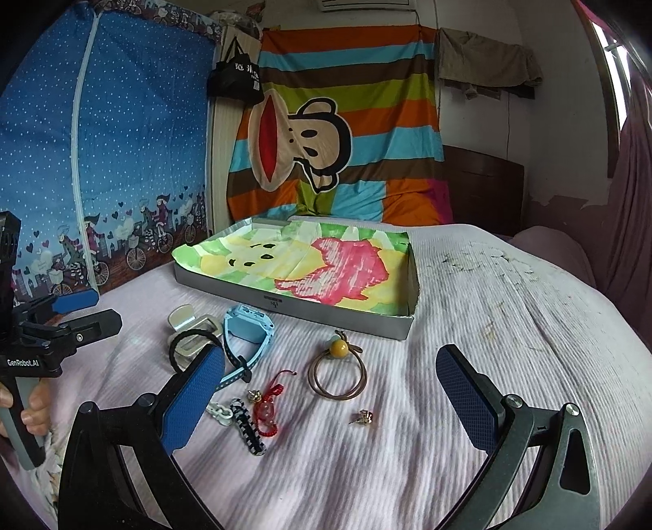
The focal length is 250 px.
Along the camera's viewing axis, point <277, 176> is 1.31 m out.
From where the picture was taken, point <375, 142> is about 1.35 m away.
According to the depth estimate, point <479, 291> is 0.32 m from the camera.
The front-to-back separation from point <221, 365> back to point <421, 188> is 1.19 m.
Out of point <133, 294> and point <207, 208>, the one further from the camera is point <207, 208>.
